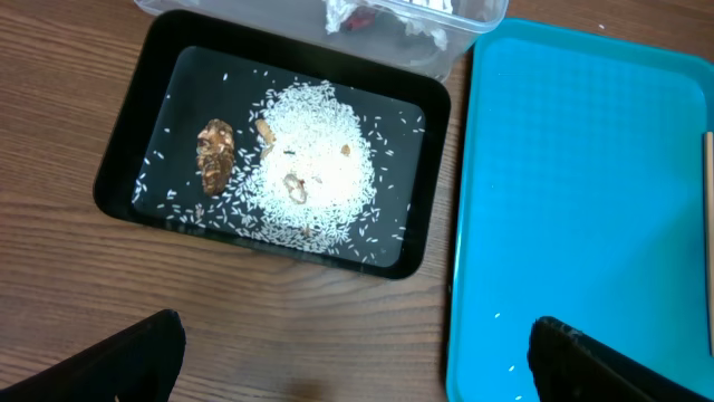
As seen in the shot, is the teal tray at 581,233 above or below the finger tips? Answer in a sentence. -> The teal tray at 581,233 appears above the finger tips in the shot.
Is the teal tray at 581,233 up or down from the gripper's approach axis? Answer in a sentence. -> You'd move down.
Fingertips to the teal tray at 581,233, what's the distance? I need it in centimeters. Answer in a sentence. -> The teal tray at 581,233 is 35.8 cm away.
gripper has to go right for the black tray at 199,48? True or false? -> False.
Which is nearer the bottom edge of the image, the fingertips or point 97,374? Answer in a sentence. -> Point 97,374 is closer to the bottom edge than the fingertips.
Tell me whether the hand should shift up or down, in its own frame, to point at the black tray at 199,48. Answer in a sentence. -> The gripper should go up.
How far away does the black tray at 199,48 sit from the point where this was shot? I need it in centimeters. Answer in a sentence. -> I'd estimate 34.3 cm.
